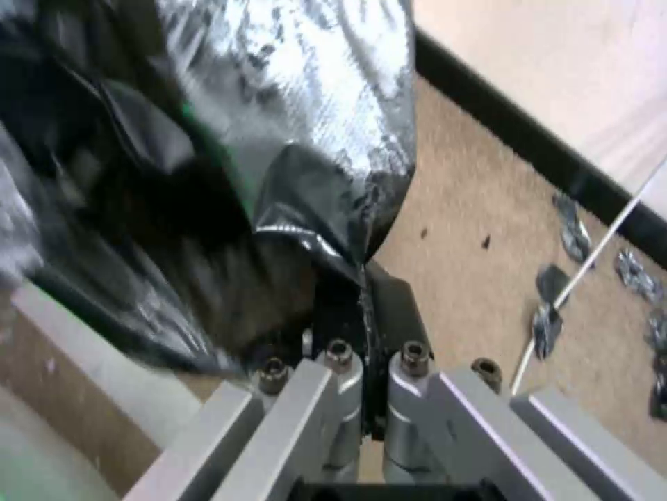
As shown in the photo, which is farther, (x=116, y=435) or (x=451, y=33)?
(x=451, y=33)

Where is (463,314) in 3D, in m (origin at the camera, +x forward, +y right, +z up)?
(0.495, 0.188, -0.068)

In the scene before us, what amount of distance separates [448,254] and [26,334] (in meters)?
0.56

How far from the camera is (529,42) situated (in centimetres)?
49.9

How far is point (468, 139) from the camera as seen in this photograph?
599 millimetres

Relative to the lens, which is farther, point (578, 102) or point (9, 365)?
point (578, 102)

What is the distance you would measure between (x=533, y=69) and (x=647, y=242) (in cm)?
31.1

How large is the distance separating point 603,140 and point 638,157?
0.163ft

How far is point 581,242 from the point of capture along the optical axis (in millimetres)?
574

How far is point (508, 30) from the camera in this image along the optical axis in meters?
0.51

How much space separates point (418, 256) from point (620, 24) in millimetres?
337

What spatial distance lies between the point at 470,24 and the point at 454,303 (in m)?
0.33

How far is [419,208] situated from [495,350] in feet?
0.64

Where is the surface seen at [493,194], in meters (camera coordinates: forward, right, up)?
(0.574, 0.270, 0.074)

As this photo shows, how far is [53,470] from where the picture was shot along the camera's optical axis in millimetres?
265

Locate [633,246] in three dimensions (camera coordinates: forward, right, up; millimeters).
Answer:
(588, 523, 8)

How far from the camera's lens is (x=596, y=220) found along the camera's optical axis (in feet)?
1.95

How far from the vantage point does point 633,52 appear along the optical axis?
0.44 metres

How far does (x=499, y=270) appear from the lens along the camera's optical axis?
529 millimetres

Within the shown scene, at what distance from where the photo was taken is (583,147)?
549mm

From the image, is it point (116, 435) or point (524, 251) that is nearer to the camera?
point (116, 435)
